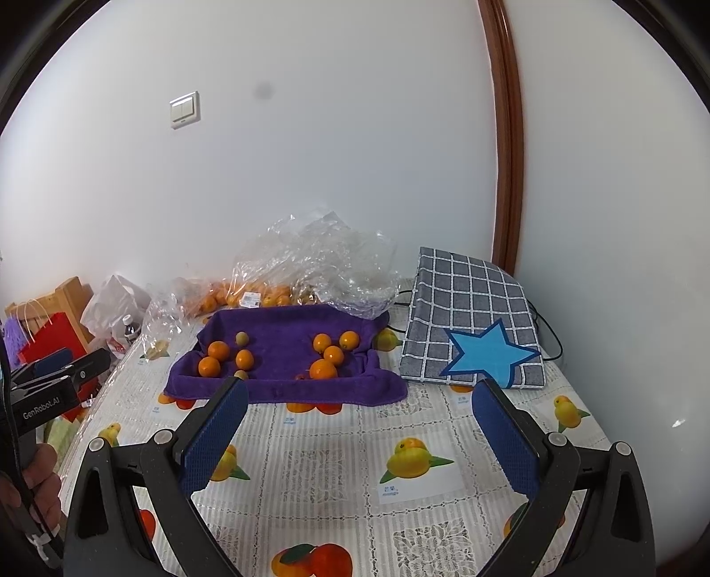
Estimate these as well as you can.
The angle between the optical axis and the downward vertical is 63 degrees.
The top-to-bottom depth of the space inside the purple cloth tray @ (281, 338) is 1.3 inches.
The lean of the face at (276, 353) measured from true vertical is 89 degrees.
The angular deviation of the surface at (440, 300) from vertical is 64 degrees.
